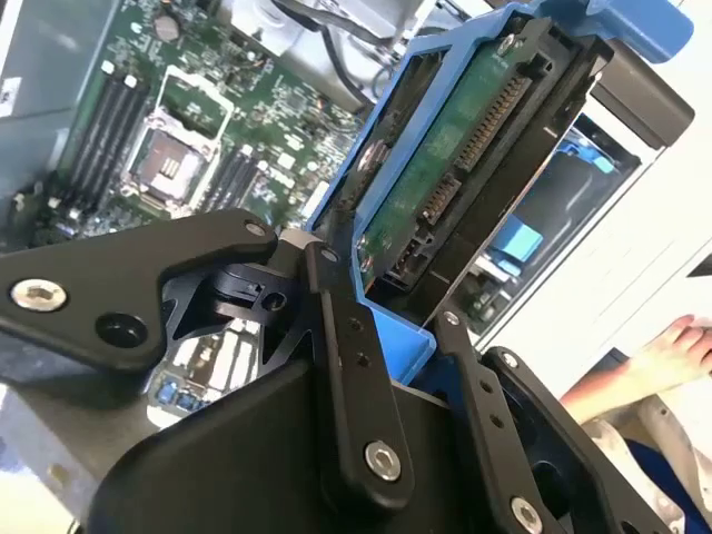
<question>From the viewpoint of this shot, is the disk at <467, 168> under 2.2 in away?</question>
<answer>no</answer>
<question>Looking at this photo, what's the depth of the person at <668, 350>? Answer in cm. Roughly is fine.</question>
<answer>78</answer>
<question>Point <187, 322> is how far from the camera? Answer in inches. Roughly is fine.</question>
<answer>4</answer>
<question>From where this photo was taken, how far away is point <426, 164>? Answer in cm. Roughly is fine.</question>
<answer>13</answer>
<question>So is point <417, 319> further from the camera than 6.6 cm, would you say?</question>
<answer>yes</answer>
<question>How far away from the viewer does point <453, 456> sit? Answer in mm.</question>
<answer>84</answer>
